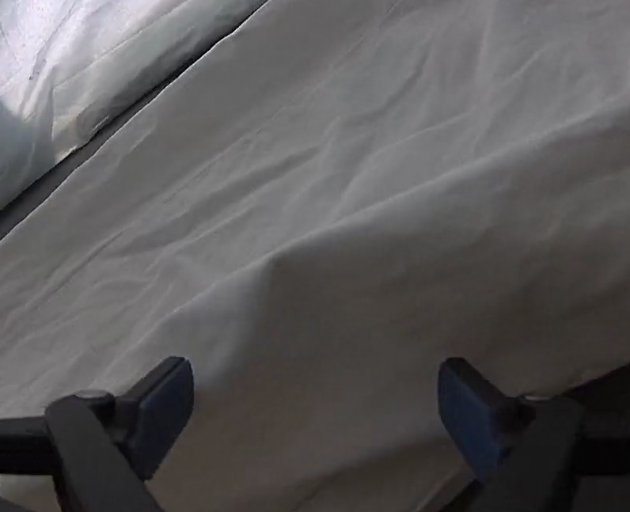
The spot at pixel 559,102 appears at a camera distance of 0.230 meters.
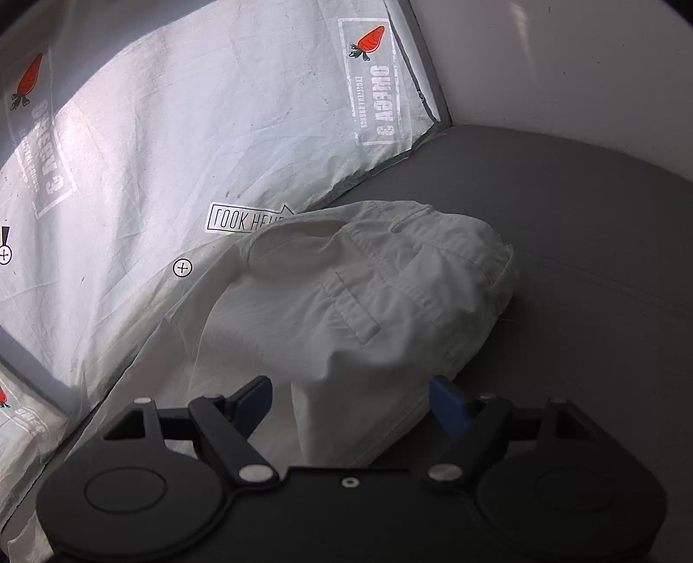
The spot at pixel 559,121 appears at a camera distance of 0.355 meters.
